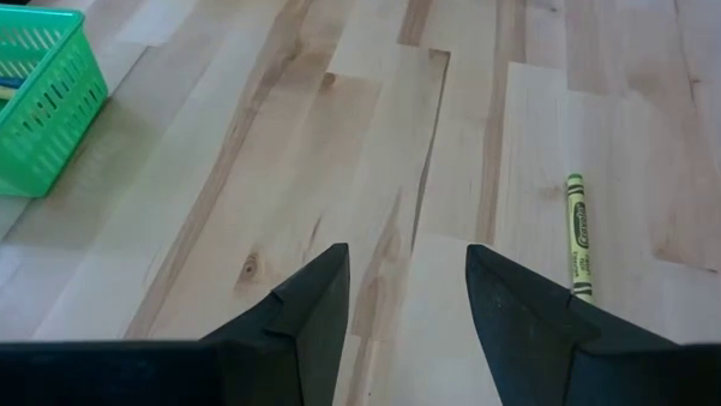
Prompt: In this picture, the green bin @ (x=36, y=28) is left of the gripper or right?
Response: left

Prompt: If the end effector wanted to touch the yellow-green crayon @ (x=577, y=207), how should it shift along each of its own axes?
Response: 10.7 centimetres right, 2.8 centimetres down and 11.0 centimetres forward

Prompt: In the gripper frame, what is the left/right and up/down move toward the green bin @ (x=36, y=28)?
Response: 22.1 centimetres left and 7.0 centimetres up

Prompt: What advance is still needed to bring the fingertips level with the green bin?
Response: ~16.2 centimetres

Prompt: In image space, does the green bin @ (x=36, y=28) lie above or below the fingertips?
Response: above

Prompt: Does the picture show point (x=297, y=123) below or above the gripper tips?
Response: above

